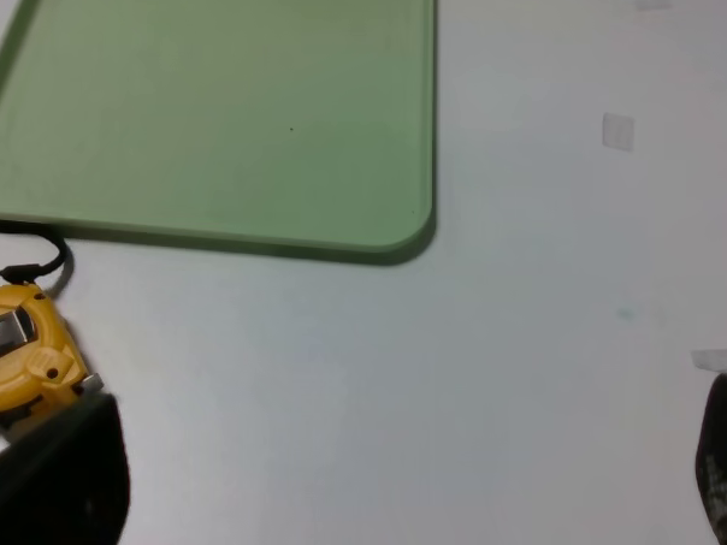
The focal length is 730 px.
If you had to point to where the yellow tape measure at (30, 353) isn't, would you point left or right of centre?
right

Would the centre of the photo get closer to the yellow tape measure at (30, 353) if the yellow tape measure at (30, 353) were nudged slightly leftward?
no

